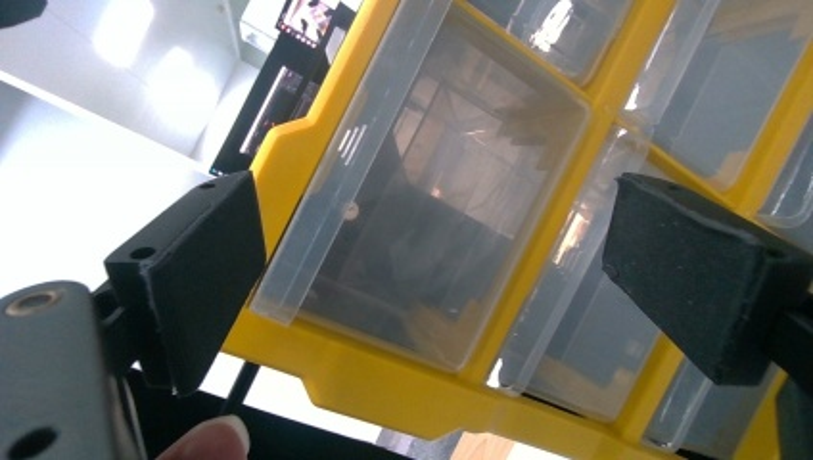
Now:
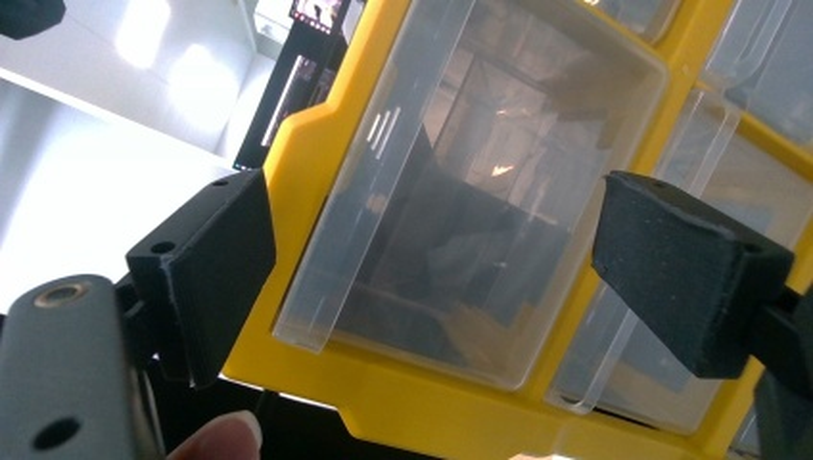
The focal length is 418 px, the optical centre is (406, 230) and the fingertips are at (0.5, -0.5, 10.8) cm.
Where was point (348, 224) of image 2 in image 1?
[319, 220]
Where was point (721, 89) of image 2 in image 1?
[636, 126]
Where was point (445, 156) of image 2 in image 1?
[412, 168]
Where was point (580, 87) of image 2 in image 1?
[528, 117]
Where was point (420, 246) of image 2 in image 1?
[384, 247]
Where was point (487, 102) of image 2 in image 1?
[453, 124]
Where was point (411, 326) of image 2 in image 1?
[370, 314]
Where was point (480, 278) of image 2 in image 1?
[435, 278]
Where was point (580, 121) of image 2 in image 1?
[526, 146]
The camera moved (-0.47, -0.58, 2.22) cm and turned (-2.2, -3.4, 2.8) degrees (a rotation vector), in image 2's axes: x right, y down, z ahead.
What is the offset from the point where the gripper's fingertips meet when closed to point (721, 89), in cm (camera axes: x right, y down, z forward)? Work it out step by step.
In image 1: (636, 126)
Lens distortion: small
Corrected for the turn = (636, 126) rotated by (2.2, 3.4, -2.8) degrees = (666, 92)
Shift in x = 666 - 721 = -55 px
Pixels from centre = 666 - 406 = 260 px
Depth = (focal length * move right - pixels from centre * move ahead) / shift = (418 * (-0.47) - 260 * 2.22) / (-55) = (-196.46 - 577.2) / (-55) = -773.66 / (-55) = 14.1 cm
Right of the camera: about 10.8 cm
Down from the camera: about -4.8 cm
Offset = (right, down, depth) - fingertips = (10.8, -4.8, 14.1) - (0.5, -0.5, 10.8) = (10.3, -4.3, 3.3) cm
Would closing now pinch that exact spot? no
